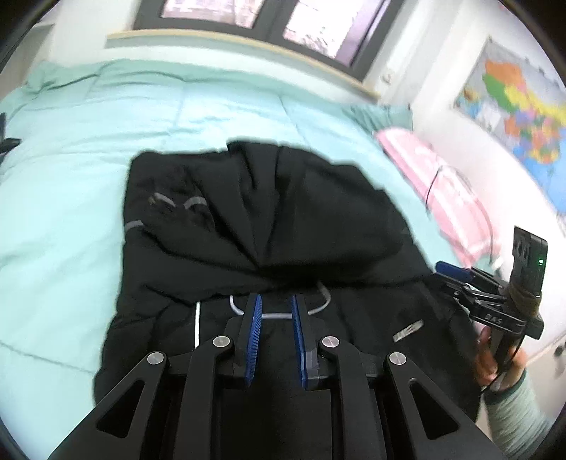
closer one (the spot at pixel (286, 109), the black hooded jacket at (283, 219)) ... black hooded jacket at (283, 219)
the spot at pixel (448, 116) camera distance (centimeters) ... 79
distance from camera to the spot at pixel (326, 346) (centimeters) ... 7
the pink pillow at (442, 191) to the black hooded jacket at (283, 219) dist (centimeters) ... 73
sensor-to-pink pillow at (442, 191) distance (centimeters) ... 62
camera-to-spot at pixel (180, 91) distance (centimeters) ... 53
